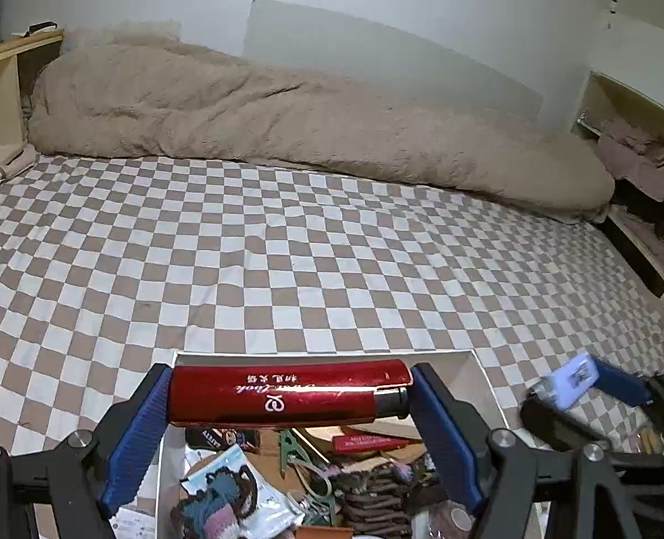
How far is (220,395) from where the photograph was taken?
0.326 ft

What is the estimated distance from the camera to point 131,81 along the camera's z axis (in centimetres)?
61.0

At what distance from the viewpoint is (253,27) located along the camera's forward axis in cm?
81.5

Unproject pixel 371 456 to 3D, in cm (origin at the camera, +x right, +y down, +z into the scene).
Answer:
(4.5, 18.8, 31.3)

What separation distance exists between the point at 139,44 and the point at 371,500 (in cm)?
99.4

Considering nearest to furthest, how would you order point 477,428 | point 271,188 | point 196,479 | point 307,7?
1. point 477,428
2. point 196,479
3. point 271,188
4. point 307,7

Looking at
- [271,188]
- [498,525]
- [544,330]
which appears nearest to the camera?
[498,525]

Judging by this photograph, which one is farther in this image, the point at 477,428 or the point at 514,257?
the point at 514,257

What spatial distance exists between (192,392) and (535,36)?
150.3 centimetres

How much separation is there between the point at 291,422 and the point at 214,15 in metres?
1.074

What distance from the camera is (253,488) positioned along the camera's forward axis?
23.6 centimetres

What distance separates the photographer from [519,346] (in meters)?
0.535

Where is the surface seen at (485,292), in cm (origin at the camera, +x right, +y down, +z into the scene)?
(29.8, 4.3, 62.2)

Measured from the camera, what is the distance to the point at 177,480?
0.229m

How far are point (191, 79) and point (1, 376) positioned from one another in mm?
731

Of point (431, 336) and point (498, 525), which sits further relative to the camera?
point (431, 336)

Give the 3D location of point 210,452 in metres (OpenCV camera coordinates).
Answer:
(-0.116, 0.183, 0.294)

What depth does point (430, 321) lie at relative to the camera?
53.2cm

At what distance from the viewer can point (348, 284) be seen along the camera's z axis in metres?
0.546

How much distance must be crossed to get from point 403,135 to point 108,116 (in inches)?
28.37

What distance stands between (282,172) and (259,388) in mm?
738

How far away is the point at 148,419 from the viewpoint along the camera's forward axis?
0.260ft

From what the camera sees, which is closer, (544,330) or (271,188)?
(544,330)
